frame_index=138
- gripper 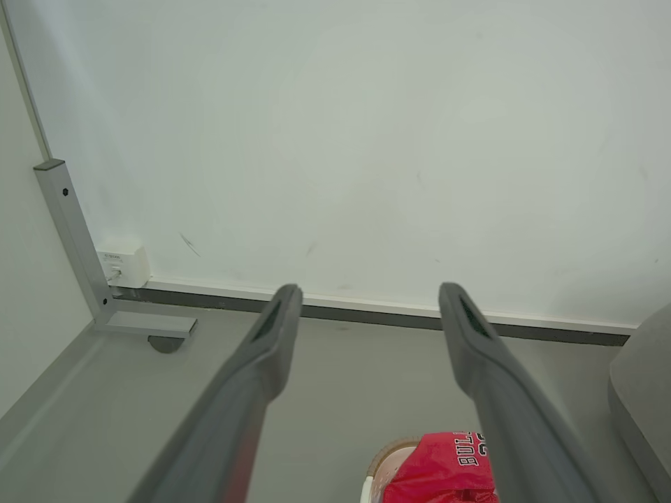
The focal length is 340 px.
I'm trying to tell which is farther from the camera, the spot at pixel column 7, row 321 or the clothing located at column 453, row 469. The spot at pixel column 7, row 321.
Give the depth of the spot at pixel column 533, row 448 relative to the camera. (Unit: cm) 5.4 cm.
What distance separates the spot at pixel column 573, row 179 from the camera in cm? 61.6 cm.
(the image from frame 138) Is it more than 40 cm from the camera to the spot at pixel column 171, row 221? Yes.
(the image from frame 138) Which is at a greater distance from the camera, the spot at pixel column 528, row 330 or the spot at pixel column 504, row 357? The spot at pixel column 528, row 330.
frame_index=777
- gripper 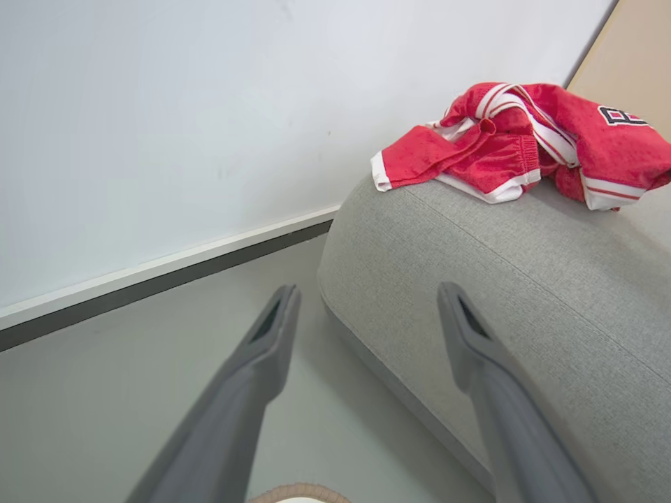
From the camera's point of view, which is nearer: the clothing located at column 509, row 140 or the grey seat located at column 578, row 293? The grey seat.
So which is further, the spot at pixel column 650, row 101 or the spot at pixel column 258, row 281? The spot at pixel column 650, row 101.
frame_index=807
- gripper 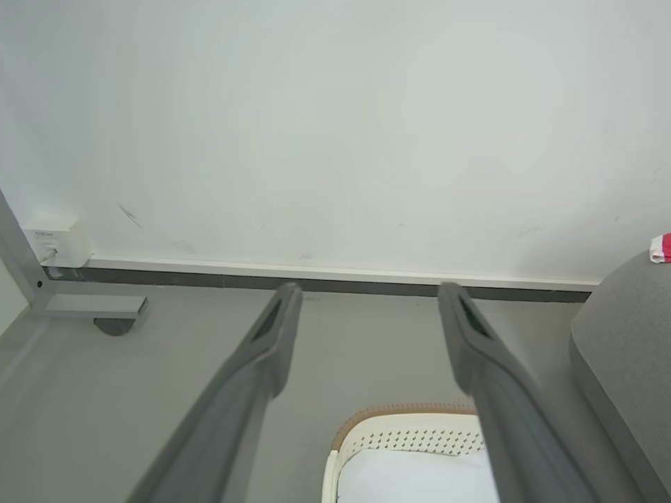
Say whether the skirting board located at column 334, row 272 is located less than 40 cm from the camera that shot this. No.
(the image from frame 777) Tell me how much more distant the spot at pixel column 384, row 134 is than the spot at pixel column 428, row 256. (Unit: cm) 39.4 cm.
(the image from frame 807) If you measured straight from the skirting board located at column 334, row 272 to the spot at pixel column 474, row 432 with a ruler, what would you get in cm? 43.8 cm.
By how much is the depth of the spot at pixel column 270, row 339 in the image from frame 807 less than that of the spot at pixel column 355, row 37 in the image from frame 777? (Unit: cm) 46.5 cm.
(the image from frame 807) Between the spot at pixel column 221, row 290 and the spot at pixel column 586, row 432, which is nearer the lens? The spot at pixel column 586, row 432.
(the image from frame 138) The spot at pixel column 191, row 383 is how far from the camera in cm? 66.8 cm.
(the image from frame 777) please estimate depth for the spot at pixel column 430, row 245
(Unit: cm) 36.8 cm.
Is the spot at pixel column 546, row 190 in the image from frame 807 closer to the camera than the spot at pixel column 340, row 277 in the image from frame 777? No.
